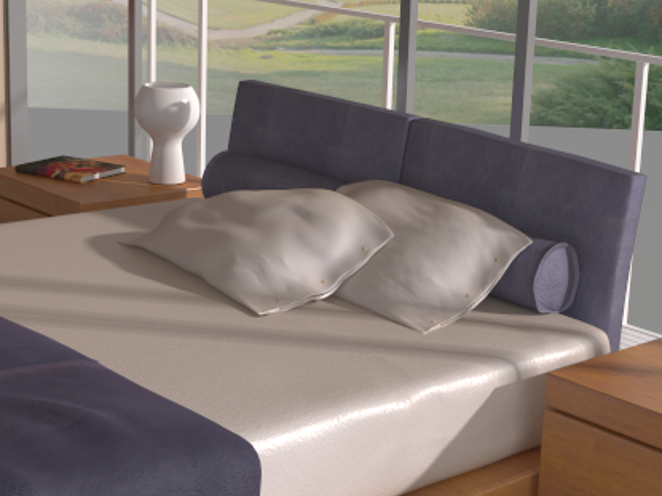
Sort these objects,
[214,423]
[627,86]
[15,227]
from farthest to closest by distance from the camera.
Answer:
[627,86], [15,227], [214,423]

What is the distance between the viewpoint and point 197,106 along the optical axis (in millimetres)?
4939

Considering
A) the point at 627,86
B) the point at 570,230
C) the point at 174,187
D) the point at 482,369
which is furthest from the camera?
the point at 627,86

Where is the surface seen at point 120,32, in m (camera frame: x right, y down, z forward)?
(-3.41, -3.52, 23.56)

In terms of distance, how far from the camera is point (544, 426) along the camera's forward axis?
3232mm

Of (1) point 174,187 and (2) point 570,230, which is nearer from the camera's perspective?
(2) point 570,230

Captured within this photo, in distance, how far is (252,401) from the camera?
117 inches

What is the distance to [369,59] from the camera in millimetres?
23688

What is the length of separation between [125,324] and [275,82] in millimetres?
20535

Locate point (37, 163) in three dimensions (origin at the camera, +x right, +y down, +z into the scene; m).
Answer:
(-1.03, -0.30, 5.14)

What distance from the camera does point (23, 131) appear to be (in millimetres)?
6917

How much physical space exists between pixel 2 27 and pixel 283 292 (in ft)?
11.8

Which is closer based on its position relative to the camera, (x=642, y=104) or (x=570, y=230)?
(x=570, y=230)

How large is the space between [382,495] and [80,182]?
225 cm

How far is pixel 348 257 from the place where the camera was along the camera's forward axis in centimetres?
372

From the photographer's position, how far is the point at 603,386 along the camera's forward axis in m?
3.12

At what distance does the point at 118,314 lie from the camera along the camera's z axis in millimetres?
3529

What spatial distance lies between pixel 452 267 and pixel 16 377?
1146 millimetres

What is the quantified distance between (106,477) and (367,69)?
2144 cm

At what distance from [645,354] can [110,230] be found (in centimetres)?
175

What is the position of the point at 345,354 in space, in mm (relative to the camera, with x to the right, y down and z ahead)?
(35, 246, 3280)

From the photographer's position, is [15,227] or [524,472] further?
[15,227]

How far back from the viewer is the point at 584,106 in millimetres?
23910
